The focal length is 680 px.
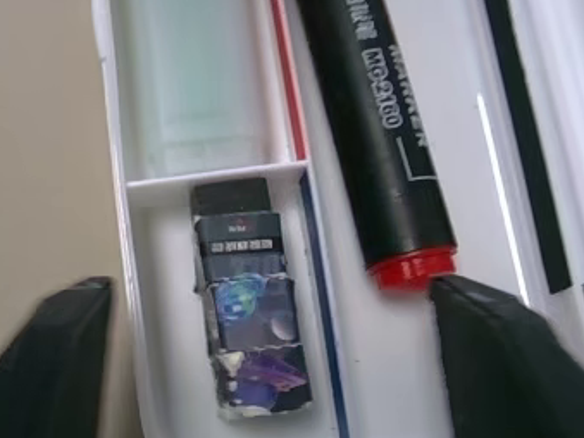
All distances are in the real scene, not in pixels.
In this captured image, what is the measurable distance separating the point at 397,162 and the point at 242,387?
0.052 m

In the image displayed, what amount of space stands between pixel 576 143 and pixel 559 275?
26mm

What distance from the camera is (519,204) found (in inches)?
5.79

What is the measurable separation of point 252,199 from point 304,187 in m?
0.015

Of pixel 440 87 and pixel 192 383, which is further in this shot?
pixel 440 87

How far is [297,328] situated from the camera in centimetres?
12.7

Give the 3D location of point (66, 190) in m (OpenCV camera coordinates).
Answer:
(-0.049, -0.006, 0.144)

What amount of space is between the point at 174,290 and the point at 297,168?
0.116 feet

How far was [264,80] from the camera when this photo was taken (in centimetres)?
15.1

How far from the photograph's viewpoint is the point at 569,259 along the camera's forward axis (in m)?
0.137

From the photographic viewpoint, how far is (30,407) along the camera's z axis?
76mm

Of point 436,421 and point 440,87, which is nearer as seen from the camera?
point 436,421

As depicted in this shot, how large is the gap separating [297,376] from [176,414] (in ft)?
0.088

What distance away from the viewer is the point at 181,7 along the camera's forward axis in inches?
6.08

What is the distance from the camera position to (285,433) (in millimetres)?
130

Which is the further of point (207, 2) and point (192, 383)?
point (207, 2)

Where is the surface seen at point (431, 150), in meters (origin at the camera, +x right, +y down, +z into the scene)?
(0.029, -0.014, 0.149)

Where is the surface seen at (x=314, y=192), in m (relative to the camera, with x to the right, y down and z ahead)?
(0.004, -0.005, 0.140)

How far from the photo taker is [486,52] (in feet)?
0.515

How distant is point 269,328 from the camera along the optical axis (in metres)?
0.126

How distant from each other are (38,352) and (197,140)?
7.0cm
